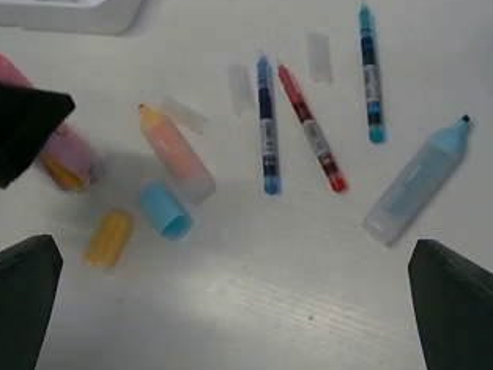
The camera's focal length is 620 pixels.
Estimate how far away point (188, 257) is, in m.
0.45
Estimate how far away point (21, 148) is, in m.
0.40
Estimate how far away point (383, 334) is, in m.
0.39
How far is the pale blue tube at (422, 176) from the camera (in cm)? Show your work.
True size: about 10.3 cm
Edges: (374, 237), (469, 118)
Apparent size = sqrt((469 - 374)^2 + (237 - 118)^2) = 152 px
Distance = focal length * true size / apparent size = 620 * 10.3 / 152 = 42.0 cm
